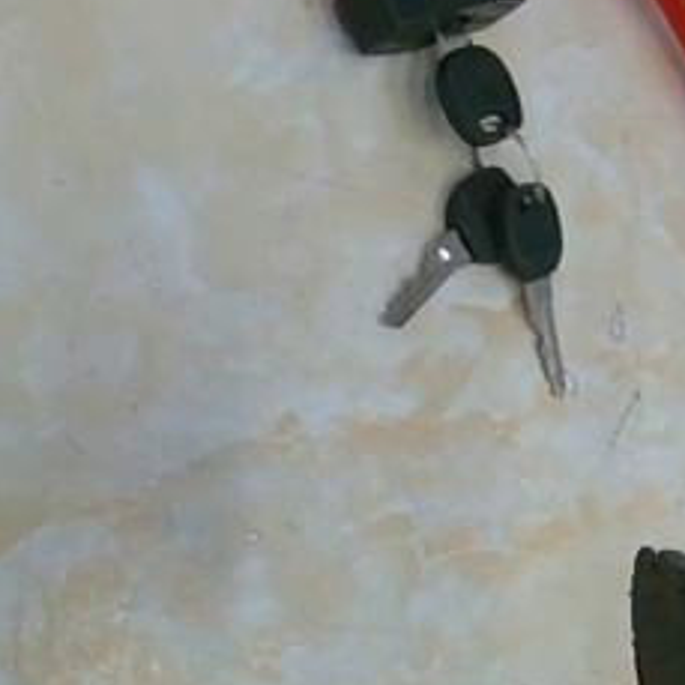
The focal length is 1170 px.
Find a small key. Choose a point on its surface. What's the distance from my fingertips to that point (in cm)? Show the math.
Where the fingertips would meet: pixel (304, 583), depth ≈ 14.9 cm
Small key: pixel (477, 94), depth ≈ 27.5 cm
Ahead = object depth − fingertip depth = 27.5 − 14.9 = 12.6 cm
Right of the fingertips ≈ 4.2 cm
Down from the fingertips ≈ -9.9 cm
Distance = √(ahead² + right² + down²) = √(12.6² + 4.2² + (-9.9)²) = 16.6 cm
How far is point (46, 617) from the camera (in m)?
0.227
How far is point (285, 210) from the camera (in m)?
0.264
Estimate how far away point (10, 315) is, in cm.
22.8
